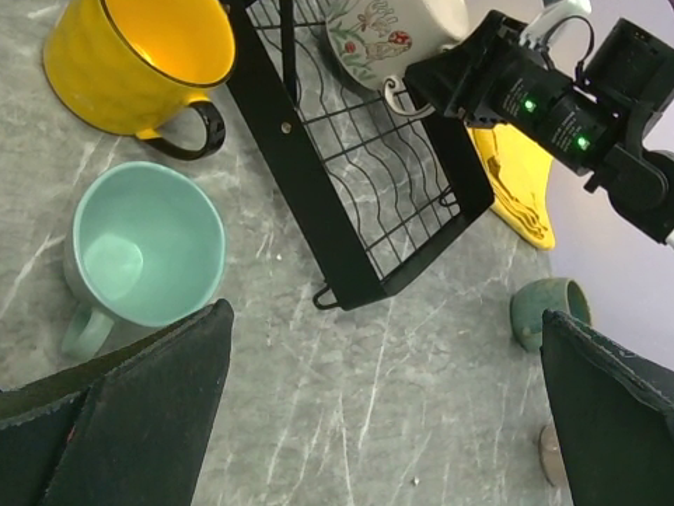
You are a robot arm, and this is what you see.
Query: In the camera image, does the glossy yellow mug near (118, 41) fail to be on the gripper's right?
A) yes
B) no
Result: A
Query: Sweeping a ruler's edge bottom-to-top across the picture, which object does it meet first, the teal-glazed mug near (146, 240) or the glossy yellow mug near (118, 41)?
A) the glossy yellow mug
B) the teal-glazed mug
Result: B
Query: If your eyes travel down the frame, which of the teal-glazed mug near (146, 240) or the glossy yellow mug near (118, 41) is the final one they meet?
A) the teal-glazed mug
B) the glossy yellow mug
Result: A
